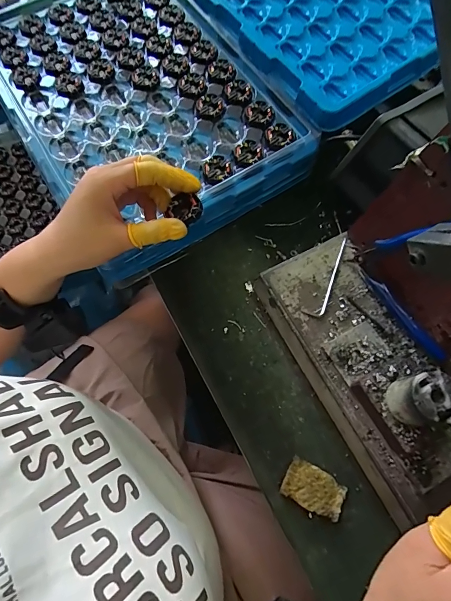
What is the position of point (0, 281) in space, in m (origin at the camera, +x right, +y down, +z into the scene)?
(-0.198, -0.017, 0.306)

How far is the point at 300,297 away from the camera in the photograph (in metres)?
0.354

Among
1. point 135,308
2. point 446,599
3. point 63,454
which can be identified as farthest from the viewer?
point 135,308

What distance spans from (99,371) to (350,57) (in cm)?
51.4

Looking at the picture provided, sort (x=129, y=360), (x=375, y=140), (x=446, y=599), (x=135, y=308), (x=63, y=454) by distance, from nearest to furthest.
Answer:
(x=446, y=599) → (x=63, y=454) → (x=375, y=140) → (x=129, y=360) → (x=135, y=308)

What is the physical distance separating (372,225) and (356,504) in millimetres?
251

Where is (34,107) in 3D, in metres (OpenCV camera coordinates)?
(-0.223, -0.225, 0.403)

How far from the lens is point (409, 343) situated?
0.346 metres

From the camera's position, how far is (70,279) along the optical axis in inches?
25.40

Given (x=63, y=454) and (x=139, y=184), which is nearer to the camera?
(x=63, y=454)

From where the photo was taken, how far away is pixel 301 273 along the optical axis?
0.362 metres

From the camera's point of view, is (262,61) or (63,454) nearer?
(63,454)

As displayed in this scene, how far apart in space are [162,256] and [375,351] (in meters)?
0.223

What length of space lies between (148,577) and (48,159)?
0.377 m

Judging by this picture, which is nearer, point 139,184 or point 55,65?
point 139,184

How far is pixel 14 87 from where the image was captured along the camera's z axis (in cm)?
40.3

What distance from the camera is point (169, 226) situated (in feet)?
0.945

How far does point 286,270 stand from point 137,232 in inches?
5.99

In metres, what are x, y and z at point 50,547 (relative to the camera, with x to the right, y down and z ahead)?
(-0.103, 0.144, 0.212)

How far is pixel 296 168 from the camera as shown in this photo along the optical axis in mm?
404

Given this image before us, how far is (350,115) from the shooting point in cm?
38.8

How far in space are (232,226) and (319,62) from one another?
20.2 centimetres

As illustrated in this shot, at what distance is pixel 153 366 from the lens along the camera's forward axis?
1.986 feet
